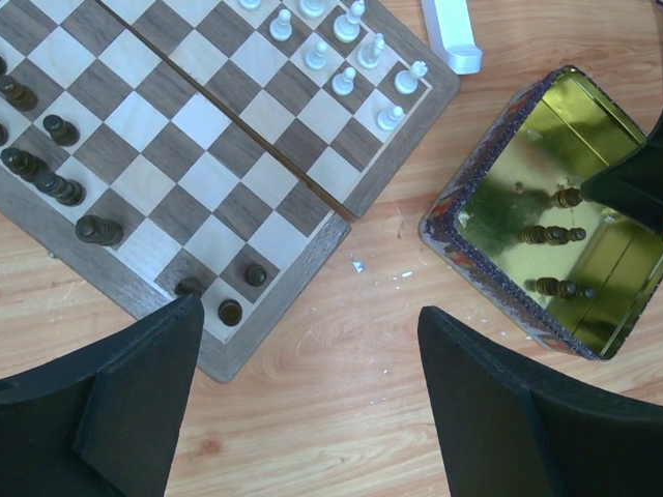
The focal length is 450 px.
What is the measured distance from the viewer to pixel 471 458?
3.89 inches

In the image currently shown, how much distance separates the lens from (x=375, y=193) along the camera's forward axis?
333 mm

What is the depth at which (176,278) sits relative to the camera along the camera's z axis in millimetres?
294

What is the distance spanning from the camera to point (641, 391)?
16.45 inches

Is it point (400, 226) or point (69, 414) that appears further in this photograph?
point (400, 226)

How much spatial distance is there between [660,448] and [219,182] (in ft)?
0.938

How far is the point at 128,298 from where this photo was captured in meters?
0.286

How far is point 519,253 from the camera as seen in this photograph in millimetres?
389

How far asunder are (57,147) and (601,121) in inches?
16.24

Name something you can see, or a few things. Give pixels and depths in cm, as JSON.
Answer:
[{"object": "board", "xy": [174, 135], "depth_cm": 29.7}]

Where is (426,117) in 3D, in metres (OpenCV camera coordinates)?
(0.072, -0.101, 0.348)

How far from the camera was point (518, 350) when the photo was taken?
38.7cm

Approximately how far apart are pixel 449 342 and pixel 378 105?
25.9cm

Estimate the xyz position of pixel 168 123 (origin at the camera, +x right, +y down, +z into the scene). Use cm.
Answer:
(-11.0, -8.4, 29.6)

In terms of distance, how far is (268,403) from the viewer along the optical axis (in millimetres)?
330

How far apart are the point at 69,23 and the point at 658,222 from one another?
16.23 inches

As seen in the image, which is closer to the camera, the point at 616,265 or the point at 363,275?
the point at 363,275
